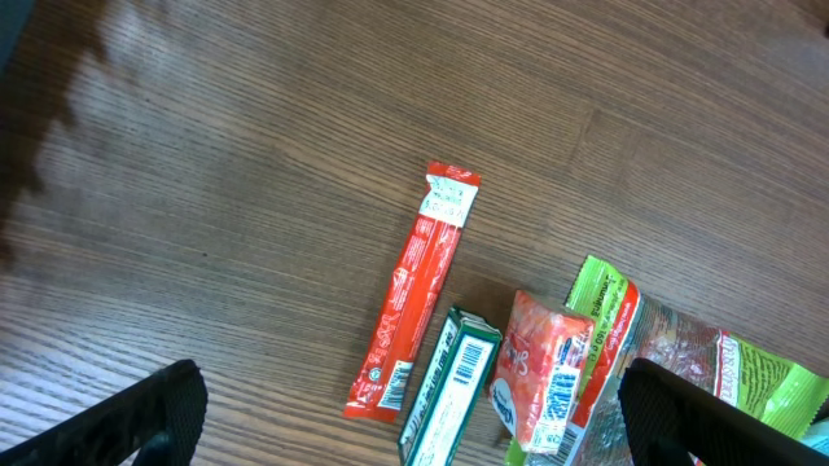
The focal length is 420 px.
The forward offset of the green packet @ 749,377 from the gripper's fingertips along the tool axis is 12.5 cm.
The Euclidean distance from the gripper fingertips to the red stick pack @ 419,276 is 14.3 cm.
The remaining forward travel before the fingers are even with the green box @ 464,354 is 10.1 cm.
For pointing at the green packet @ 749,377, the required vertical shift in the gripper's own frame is down.
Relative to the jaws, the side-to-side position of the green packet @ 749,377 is 21.1 cm to the right.
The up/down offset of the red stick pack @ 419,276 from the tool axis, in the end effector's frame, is 5.4 cm down.
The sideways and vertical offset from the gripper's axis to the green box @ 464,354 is 2.7 cm to the right and 8.3 cm down.
